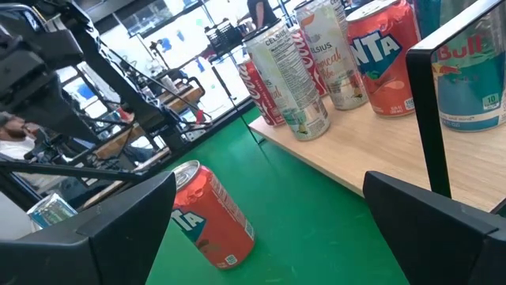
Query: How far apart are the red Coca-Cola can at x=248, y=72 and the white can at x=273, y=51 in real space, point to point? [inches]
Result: around 4.2 in
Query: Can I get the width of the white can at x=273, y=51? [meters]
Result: around 0.052 m
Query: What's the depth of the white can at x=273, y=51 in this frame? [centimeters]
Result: around 29.5 cm
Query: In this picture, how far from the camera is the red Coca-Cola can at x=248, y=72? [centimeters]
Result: around 39.7 cm
